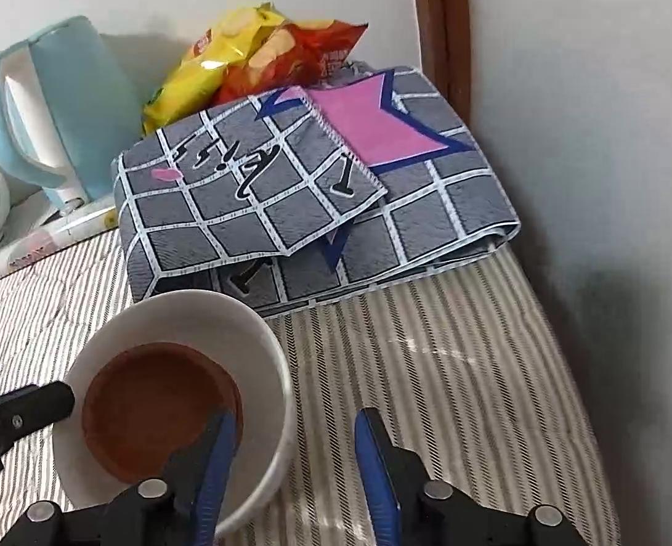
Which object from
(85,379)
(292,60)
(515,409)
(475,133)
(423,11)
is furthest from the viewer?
(475,133)

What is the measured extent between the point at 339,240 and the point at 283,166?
0.07 m

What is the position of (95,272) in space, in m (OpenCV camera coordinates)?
(-0.210, -0.006, 0.285)

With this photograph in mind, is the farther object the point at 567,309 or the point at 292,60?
the point at 567,309

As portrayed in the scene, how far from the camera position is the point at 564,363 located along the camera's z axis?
0.635 feet

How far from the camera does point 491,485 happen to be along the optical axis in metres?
0.15

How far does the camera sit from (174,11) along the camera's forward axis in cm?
34.3

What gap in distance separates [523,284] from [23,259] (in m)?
0.46

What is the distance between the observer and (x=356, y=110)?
0.26 meters

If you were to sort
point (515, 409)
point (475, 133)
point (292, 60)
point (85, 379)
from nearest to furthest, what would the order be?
point (85, 379), point (515, 409), point (292, 60), point (475, 133)

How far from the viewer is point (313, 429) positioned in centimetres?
18.4

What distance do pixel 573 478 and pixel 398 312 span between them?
14.2 centimetres

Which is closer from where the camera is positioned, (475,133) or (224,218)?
(224,218)

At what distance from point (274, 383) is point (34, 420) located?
0.355 feet

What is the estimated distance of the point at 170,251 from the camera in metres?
0.20

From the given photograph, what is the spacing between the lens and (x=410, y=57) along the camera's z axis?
45.6 cm

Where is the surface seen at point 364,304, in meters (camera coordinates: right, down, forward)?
(0.018, 0.019, 0.231)

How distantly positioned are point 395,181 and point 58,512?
0.24m

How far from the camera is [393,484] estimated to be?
77 mm

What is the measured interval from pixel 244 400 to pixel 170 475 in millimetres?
89

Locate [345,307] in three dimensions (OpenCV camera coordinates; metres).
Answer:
(0.006, 0.021, 0.232)

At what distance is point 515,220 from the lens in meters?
0.21

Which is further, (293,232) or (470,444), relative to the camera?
(293,232)
